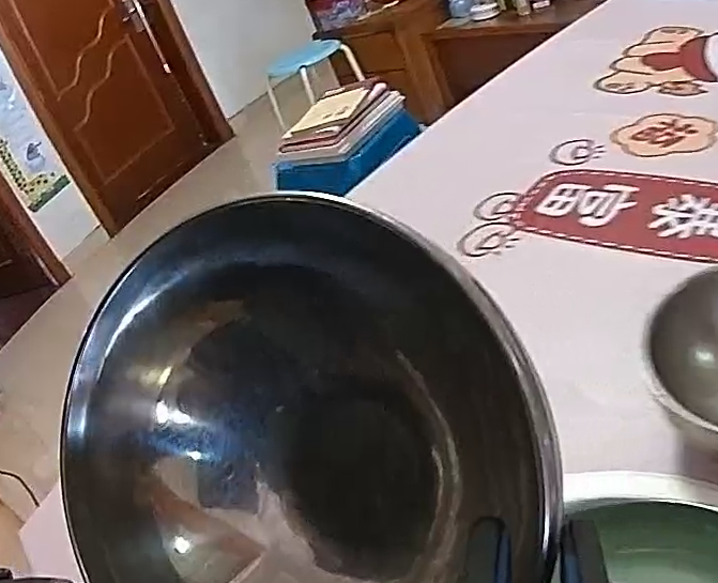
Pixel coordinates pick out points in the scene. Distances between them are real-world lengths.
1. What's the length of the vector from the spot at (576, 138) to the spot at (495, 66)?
I get 1.977m.
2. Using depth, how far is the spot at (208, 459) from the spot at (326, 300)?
About 0.054m apart.
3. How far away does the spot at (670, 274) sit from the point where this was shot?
Somewhere near 0.374m.
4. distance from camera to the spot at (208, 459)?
0.171m.
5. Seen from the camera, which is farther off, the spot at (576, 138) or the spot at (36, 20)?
The spot at (36, 20) is farther.
